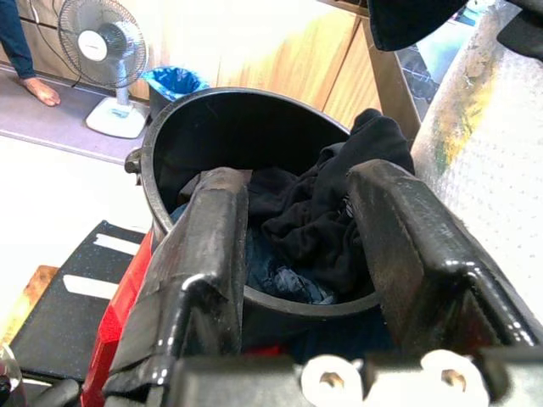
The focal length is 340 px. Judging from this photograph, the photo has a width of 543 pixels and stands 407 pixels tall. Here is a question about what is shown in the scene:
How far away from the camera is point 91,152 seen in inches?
48.42

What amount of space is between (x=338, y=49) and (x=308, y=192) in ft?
3.02

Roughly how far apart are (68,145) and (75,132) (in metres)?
0.07

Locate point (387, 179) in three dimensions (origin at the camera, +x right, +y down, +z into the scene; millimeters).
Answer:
(26, -4, 78)

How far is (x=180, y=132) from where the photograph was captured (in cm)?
39.6

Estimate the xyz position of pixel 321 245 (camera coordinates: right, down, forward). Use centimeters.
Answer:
(5.1, 4.8, 35.2)

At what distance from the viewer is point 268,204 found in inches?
16.67

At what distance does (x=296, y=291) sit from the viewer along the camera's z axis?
0.37m

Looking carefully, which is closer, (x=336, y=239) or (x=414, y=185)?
(x=414, y=185)

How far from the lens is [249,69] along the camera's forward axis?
125.1 cm

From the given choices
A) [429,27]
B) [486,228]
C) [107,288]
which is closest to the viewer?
[486,228]

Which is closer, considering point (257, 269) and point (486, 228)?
point (486, 228)

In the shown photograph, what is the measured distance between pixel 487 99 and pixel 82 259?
3.199ft

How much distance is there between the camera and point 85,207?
107.5cm

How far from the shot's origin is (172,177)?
1.405ft

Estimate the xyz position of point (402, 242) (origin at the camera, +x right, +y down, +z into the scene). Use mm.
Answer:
(25, 9, 66)

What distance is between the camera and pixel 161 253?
64 millimetres

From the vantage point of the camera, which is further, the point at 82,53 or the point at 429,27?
the point at 82,53

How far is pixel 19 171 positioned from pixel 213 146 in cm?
98.2

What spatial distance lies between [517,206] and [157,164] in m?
0.31

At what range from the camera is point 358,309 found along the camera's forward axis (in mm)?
267

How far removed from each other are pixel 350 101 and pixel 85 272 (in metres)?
0.95

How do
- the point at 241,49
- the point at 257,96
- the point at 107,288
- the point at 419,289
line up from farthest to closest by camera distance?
1. the point at 241,49
2. the point at 107,288
3. the point at 257,96
4. the point at 419,289
